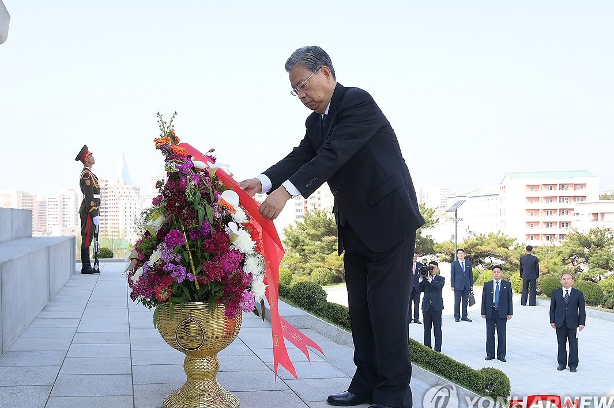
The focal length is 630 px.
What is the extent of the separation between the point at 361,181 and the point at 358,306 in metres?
0.77

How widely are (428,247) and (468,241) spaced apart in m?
2.37

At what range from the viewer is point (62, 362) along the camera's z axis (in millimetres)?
4693

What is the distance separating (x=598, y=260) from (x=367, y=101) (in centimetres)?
2908

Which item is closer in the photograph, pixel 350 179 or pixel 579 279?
pixel 350 179

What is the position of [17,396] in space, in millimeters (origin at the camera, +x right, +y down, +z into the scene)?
(-1720, 1142, 3719)

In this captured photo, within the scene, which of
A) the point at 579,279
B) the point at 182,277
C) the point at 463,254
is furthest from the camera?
the point at 579,279

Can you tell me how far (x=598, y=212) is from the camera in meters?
64.6

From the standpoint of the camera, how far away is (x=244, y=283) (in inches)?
133

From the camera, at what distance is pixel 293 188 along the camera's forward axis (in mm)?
3328

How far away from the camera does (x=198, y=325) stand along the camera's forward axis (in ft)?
11.1

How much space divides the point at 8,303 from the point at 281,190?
3.09 m

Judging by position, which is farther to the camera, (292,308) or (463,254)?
(463,254)

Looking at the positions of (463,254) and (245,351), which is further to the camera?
(463,254)

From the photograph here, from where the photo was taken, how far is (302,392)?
12.9 ft

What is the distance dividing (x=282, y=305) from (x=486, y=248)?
31.7 metres

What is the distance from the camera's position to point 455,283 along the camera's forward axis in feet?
57.5

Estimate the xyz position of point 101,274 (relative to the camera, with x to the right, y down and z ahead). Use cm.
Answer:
(-430, 147, 1318)

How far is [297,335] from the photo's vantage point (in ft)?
13.4

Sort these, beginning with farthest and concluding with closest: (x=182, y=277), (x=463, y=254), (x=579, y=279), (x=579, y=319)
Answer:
(x=579, y=279) > (x=463, y=254) > (x=579, y=319) > (x=182, y=277)

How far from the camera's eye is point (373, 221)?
3.45 m

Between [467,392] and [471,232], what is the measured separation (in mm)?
36288

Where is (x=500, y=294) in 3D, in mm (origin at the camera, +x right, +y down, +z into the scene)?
(3610, 1698, 11911)
